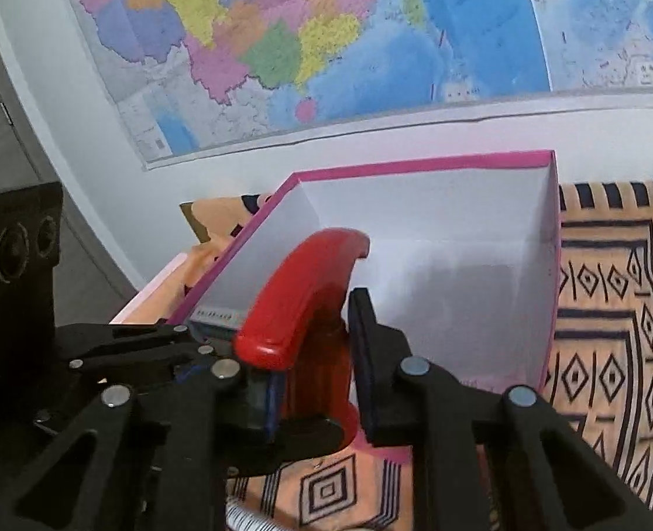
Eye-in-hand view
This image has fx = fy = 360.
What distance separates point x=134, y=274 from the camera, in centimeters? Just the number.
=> 142.8
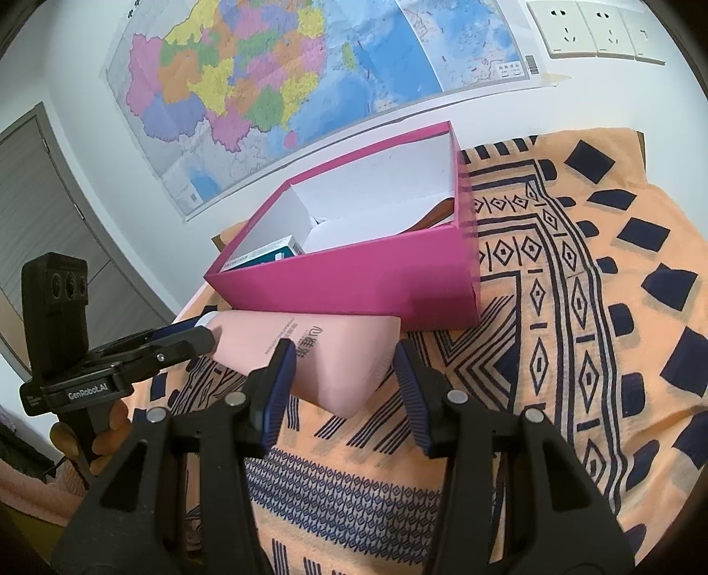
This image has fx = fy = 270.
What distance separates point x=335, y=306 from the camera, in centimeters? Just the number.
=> 24.7
